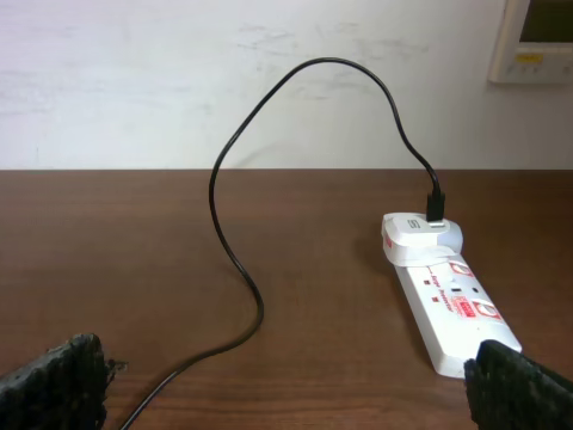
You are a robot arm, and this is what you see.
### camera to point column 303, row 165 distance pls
615 mm

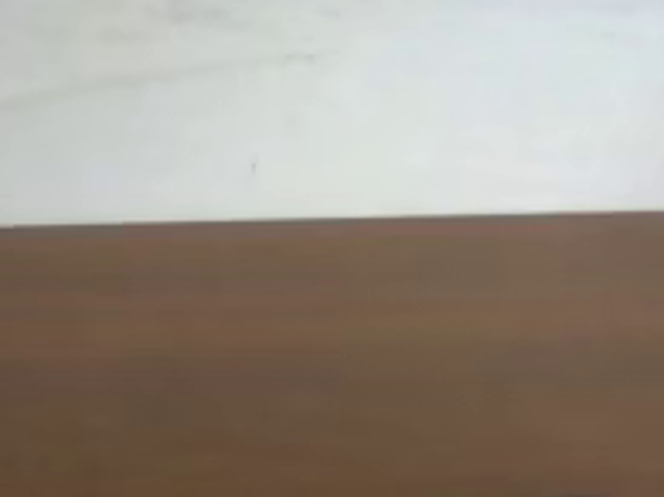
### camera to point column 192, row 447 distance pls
420 mm

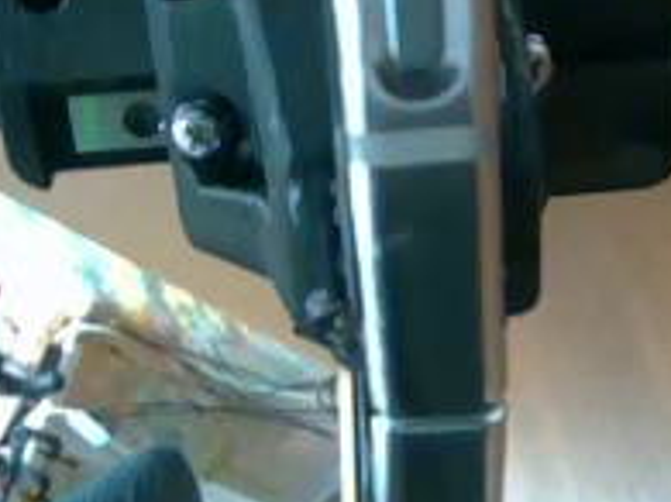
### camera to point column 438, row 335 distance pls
66 mm

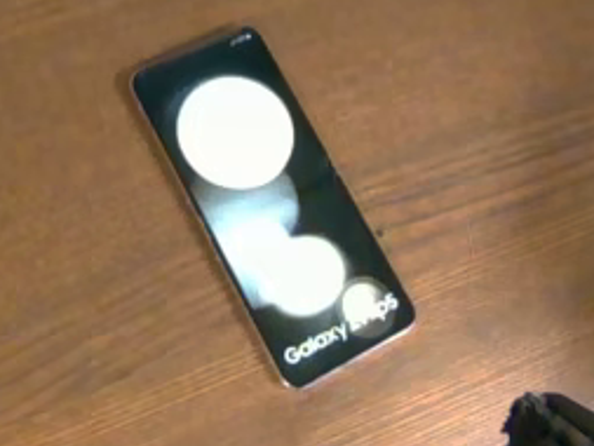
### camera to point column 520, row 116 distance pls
416 mm

